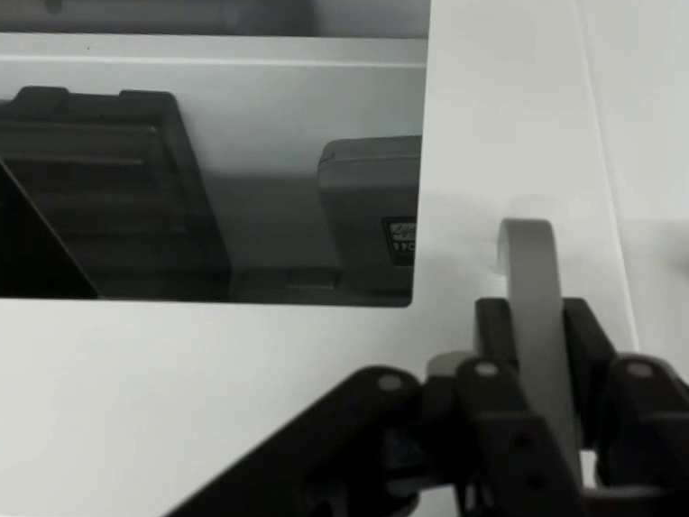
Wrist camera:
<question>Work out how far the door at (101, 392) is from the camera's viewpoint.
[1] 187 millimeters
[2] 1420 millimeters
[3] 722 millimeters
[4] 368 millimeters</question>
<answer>1</answer>
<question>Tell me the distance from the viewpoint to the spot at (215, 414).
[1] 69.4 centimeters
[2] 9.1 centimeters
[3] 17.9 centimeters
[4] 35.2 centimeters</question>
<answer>3</answer>
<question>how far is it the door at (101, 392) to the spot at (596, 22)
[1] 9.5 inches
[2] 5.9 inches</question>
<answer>1</answer>
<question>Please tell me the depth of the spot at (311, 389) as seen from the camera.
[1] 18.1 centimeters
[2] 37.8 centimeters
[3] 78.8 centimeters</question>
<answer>1</answer>
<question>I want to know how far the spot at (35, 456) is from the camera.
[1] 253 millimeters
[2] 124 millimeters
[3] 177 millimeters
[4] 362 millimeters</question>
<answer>3</answer>
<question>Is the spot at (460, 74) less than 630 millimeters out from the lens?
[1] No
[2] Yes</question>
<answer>2</answer>
